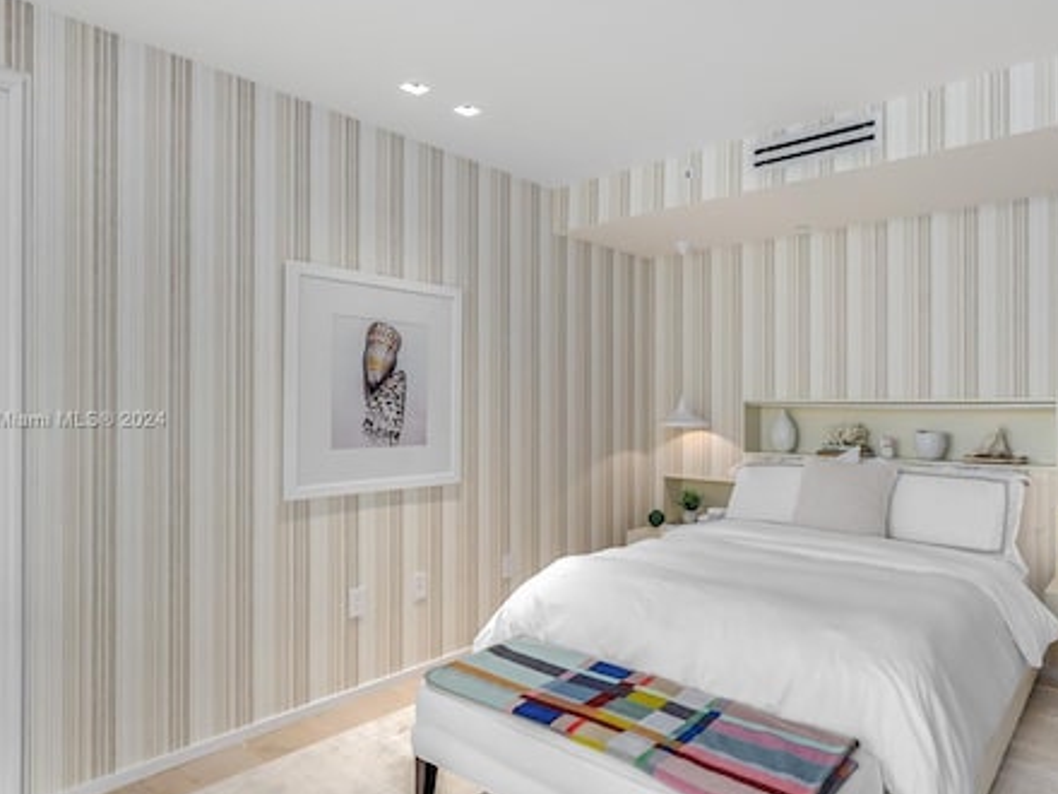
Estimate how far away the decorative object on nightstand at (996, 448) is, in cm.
372.9
